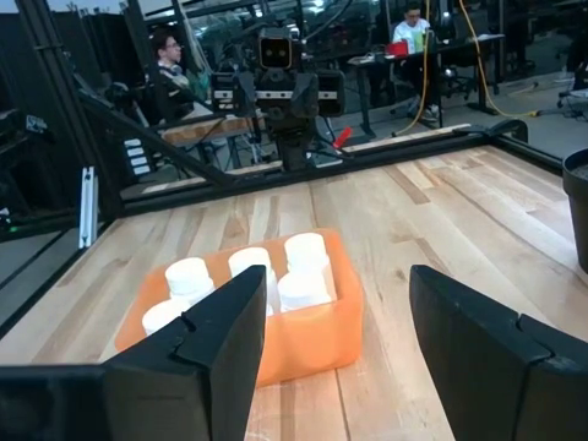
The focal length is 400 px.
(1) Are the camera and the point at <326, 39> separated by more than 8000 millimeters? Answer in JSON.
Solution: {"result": false}
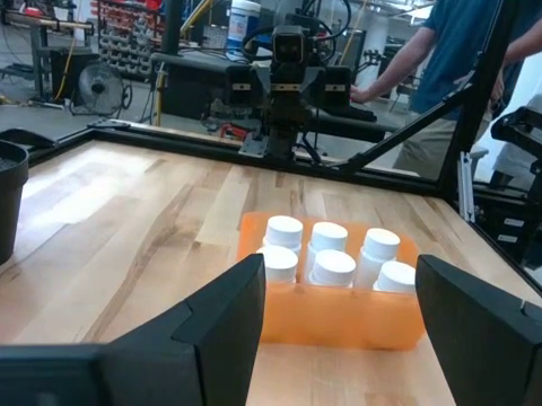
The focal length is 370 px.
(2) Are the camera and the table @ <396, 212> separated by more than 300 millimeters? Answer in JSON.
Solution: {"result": true}
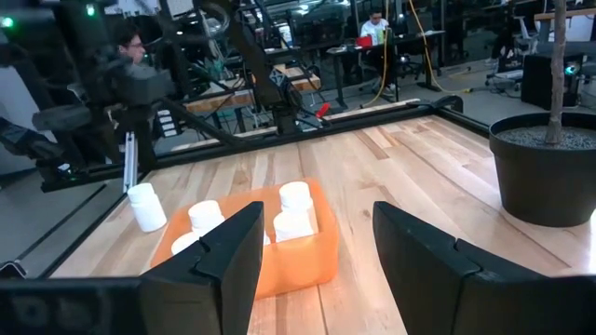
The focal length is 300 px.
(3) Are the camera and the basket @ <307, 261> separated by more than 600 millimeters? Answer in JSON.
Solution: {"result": false}
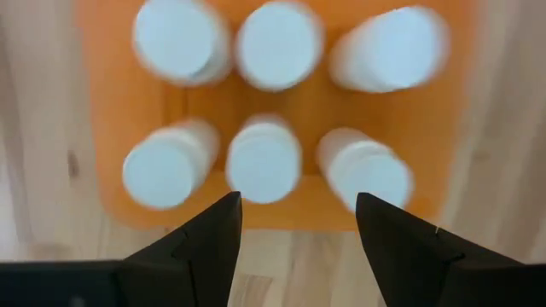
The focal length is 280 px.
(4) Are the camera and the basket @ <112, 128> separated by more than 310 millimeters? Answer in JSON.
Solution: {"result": false}
